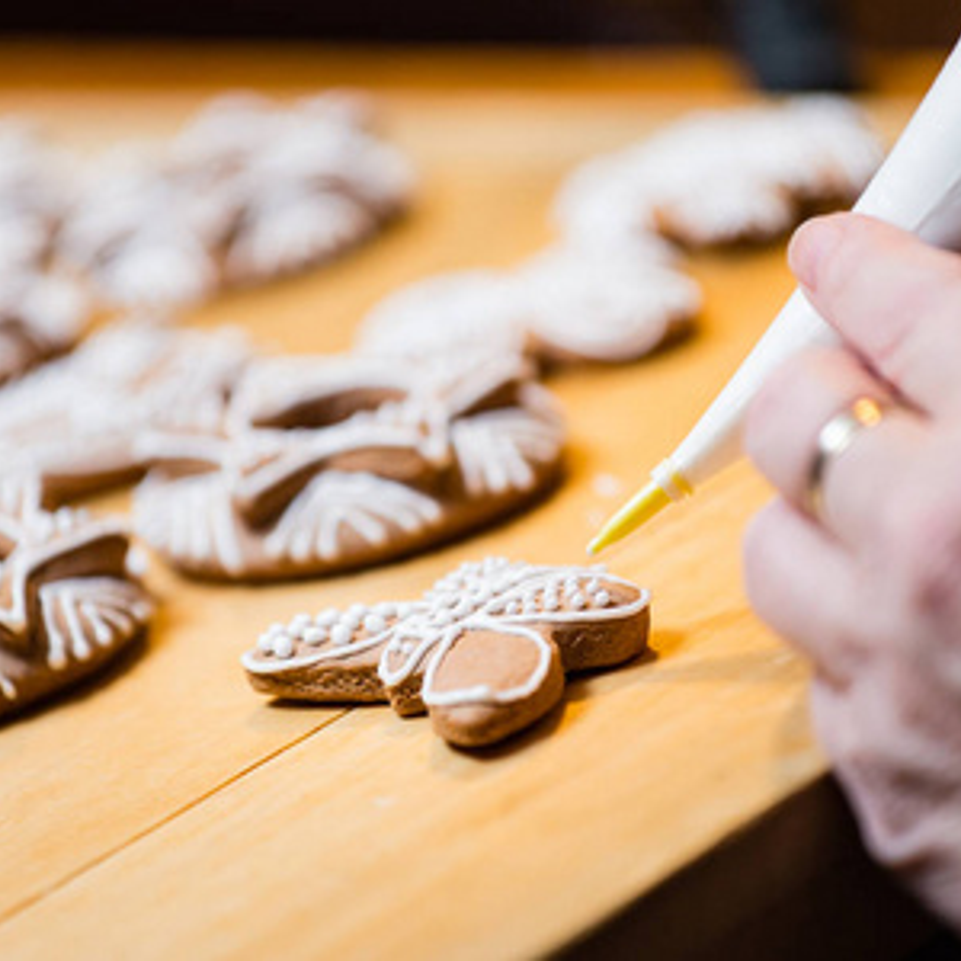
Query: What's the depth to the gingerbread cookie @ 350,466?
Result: Approx. 19.5 in
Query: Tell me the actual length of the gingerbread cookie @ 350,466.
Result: Approx. 3.6 in
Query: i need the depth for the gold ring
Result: Approx. 14.1 in
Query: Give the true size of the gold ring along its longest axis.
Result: Approx. 0.7 in
